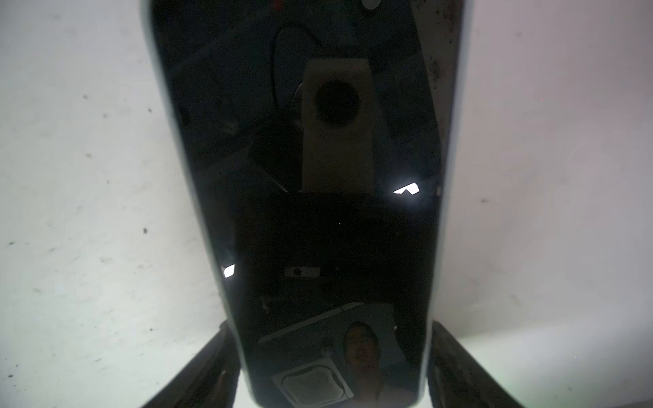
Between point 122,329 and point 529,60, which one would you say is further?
point 122,329

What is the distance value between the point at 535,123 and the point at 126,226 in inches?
5.55

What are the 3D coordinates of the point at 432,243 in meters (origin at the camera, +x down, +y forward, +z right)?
(0.014, 0.081, 0.035)

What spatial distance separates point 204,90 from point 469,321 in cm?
12.5

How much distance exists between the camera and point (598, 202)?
0.075 m

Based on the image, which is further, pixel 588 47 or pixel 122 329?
pixel 122 329

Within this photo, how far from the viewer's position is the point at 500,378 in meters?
0.105

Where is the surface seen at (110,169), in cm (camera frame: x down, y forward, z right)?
(-1.0, 7.8, -7.5)

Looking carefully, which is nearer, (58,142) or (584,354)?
(58,142)

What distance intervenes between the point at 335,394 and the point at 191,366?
0.055 meters

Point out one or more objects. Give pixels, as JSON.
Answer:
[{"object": "cased phone", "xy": [304, 177]}]

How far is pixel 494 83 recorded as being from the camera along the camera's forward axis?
6.4 cm

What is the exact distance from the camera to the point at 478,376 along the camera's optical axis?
0.213 feet

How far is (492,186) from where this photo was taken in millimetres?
75

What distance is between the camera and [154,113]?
71mm

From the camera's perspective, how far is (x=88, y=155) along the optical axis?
7.6 cm

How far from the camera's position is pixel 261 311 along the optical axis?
0.273ft

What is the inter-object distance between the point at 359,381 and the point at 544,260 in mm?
81
